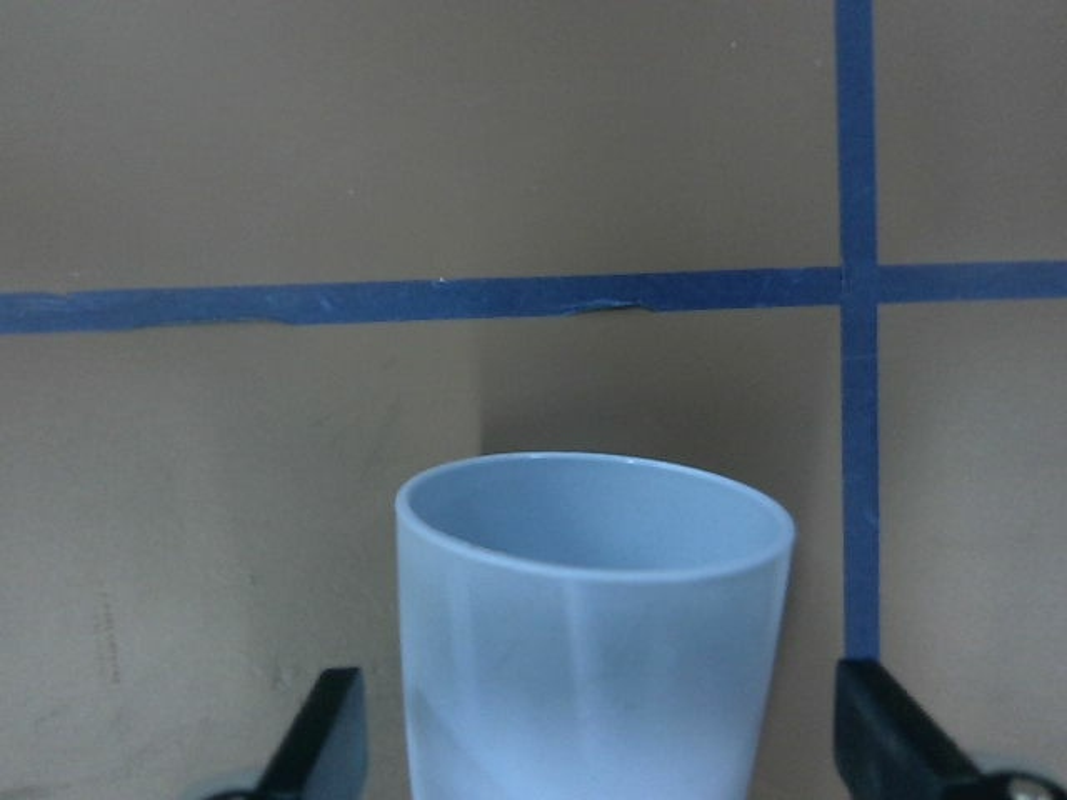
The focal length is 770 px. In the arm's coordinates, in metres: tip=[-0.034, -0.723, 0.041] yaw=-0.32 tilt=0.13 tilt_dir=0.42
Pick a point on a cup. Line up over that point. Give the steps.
Cup: at (591, 650)
Spot straight below the gripper: (594, 681)
Error right in the image ≈ -0.003 m
Error up in the image ≈ 0.013 m
Image right, in the arm's axes = (cos(yaw), sin(yaw)) = (cos(-0.32), sin(-0.32)) = (0.949, -0.315)
Image up, in the arm's axes = (-sin(yaw), cos(yaw)) = (0.315, 0.949)
Move = error right × image right + error up × image up = -0.003 × (0.949, -0.315) + 0.013 × (0.315, 0.949) = (0.001, 0.013) m
New position = tip + move = (-0.034, -0.723) + (0.001, 0.013) = (-0.033, -0.710) m
Distance to move = √(0.001² + 0.013²) = 0.013 m
Lined up already (within 0.02 m)? 0.013 < 0.02, so yes
